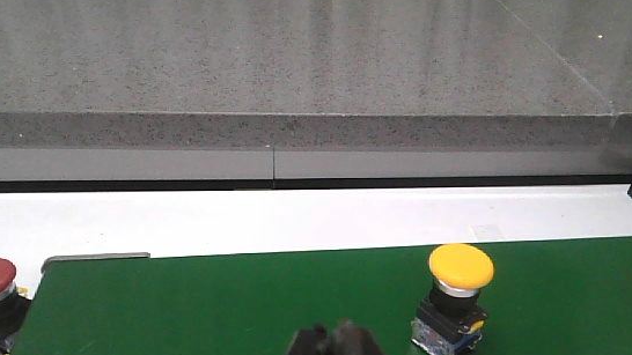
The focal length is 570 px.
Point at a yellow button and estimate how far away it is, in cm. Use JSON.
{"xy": [460, 266], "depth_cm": 33.7}
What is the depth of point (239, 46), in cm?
72.3
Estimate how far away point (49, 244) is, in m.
0.553
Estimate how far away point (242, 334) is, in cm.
38.2
